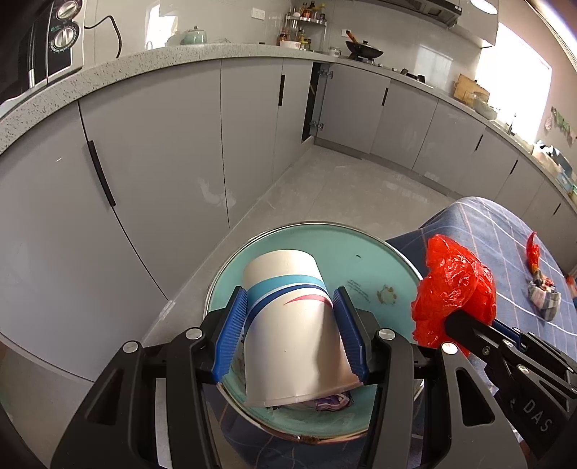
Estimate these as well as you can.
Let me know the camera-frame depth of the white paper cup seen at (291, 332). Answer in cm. 9.6
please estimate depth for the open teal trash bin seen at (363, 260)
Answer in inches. 10.4
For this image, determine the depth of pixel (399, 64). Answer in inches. 53.1
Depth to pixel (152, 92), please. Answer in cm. 31.1
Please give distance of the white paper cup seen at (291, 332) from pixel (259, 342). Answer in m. 0.017
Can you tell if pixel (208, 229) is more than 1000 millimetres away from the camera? no
